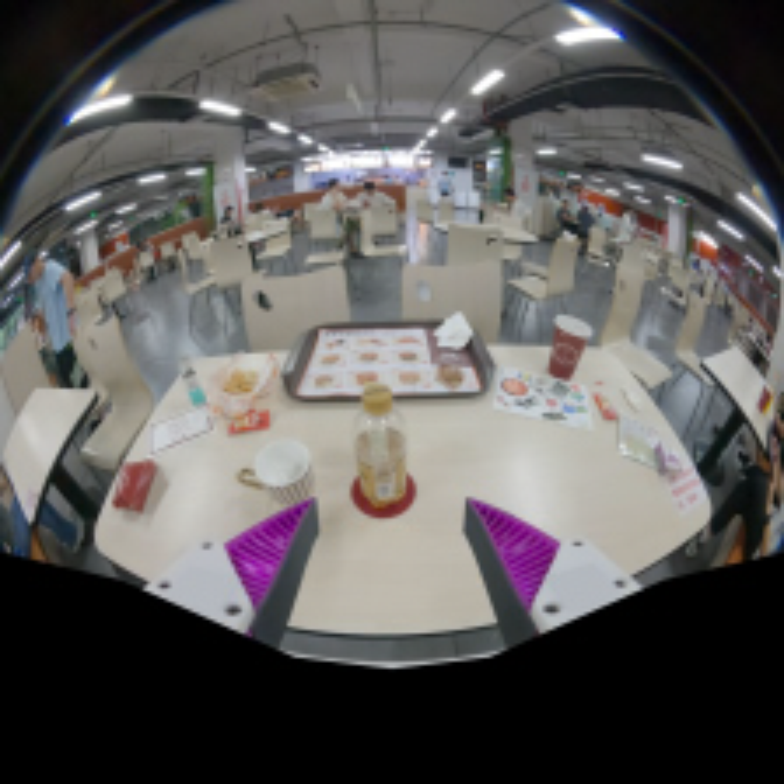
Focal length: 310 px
If this image were displayed normally, would the red paper cup at (568, 337) show up on the right or left half?
Answer: Right.
Should I advise someone starting from the bottle at (379, 432) to search to the right in the image for the red paper cup at (568, 337)?
Answer: Yes.
